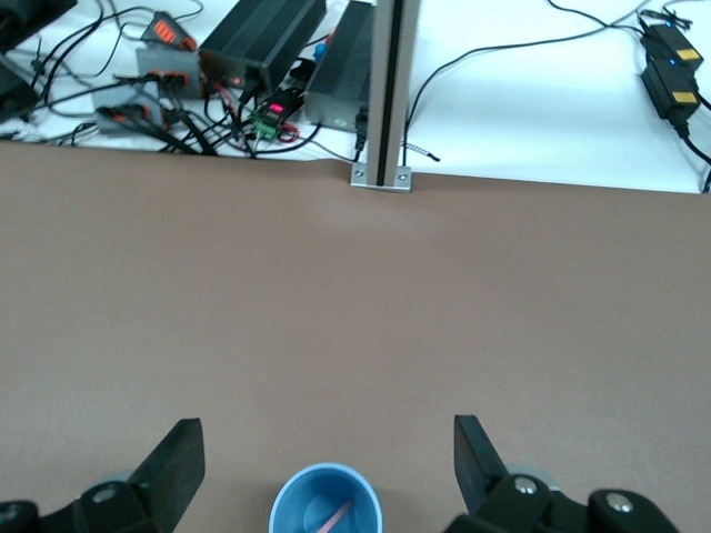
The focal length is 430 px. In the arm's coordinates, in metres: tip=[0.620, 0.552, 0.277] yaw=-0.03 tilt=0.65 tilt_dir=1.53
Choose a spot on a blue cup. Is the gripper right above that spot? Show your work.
Blue cup: pixel (327, 494)
Where the gripper would land: (341, 470)
Offset right in the image ≈ -0.014 m
Offset up in the image ≈ -0.012 m
Image right, in the arm's axes = (cos(yaw), sin(yaw)) = (cos(-0.03), sin(-0.03)) = (1.000, -0.030)
Image up, in the arm's axes = (-sin(yaw), cos(yaw)) = (0.030, 1.000)
Move = offset right * image right + offset up * image up = -0.014 * (1.000, -0.030) + (-0.012) * (0.030, 1.000) = (-0.014, -0.012) m
New position = tip + move = (0.620, 0.552) + (-0.014, -0.012) = (0.606, 0.540) m
Length of the move = sqrt((-0.014)^2 + (-0.012)^2) = 0.018 m
Lined up (within 0.02 m)? 0.018 < 0.02, so yes
